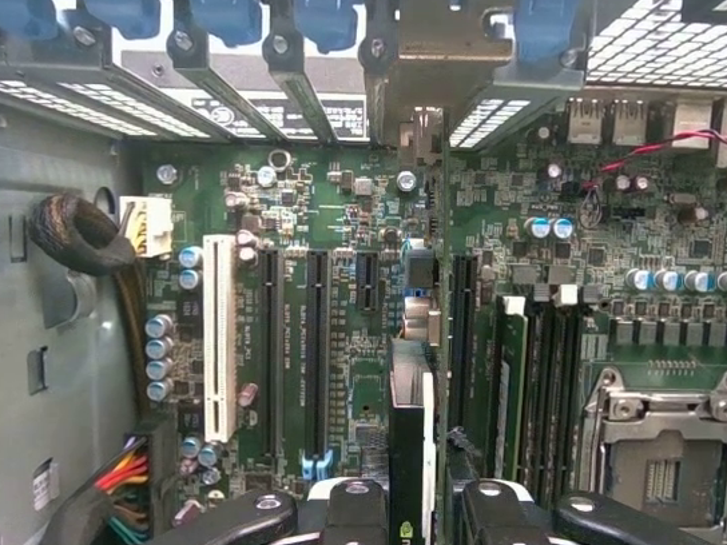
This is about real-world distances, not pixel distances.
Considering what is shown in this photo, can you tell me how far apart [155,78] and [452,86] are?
0.071 m

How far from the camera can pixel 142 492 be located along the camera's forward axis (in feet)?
0.698

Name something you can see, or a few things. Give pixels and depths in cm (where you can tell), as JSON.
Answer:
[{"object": "motherboard", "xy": [348, 225], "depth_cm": 22.4}, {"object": "empty processor socket", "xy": [668, 449], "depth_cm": 22.7}, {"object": "gpu", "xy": [409, 472]}, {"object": "metal bracket", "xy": [434, 36], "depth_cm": 10.7}]

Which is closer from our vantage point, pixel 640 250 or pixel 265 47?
pixel 265 47

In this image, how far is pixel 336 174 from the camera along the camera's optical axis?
0.728 feet

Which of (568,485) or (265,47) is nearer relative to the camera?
(265,47)

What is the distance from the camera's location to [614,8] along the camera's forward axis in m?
0.116

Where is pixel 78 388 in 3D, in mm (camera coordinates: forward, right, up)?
(194, -104, -42)

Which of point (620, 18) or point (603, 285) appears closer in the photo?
point (620, 18)

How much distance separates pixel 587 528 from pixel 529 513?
12 millimetres

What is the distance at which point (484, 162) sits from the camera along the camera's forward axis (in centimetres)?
22.0

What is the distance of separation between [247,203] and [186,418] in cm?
9.6

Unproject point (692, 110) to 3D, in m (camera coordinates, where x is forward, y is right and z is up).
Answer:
(0.189, 0.122, 0.060)

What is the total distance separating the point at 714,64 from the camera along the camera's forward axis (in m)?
0.153

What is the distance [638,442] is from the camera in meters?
0.227

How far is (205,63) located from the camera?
0.374ft

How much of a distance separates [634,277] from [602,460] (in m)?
0.082

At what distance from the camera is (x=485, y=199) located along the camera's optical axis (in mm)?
221
